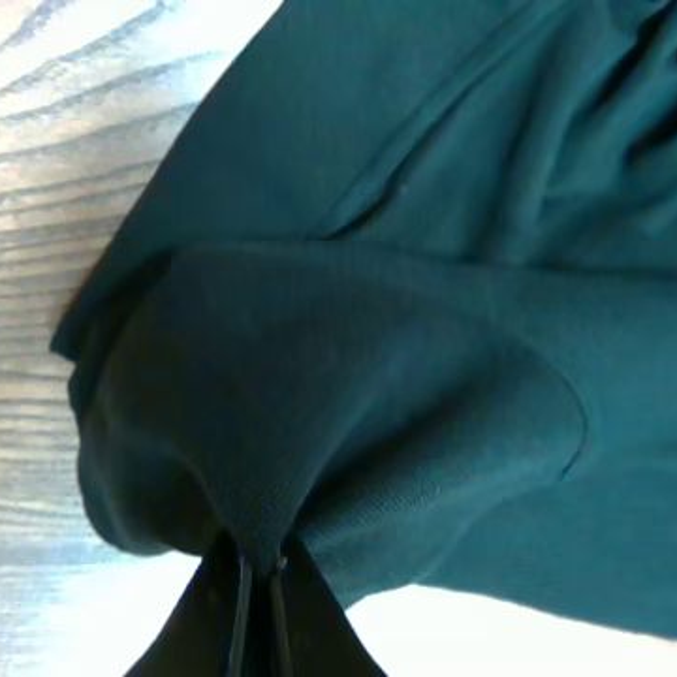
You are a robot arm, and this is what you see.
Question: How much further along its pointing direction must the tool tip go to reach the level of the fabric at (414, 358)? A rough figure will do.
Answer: 115 millimetres

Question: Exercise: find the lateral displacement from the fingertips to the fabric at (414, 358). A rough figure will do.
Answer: Right by 52 millimetres

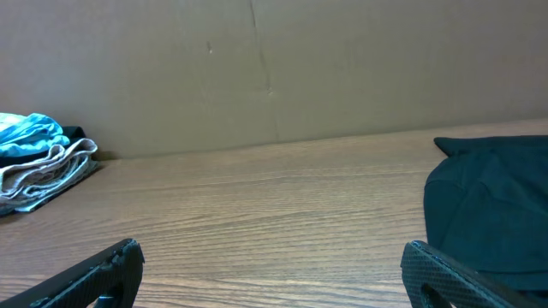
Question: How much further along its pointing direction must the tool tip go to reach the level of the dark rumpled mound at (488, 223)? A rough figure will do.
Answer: 178 millimetres

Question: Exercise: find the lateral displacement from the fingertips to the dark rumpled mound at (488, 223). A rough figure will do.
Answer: Right by 243 millimetres

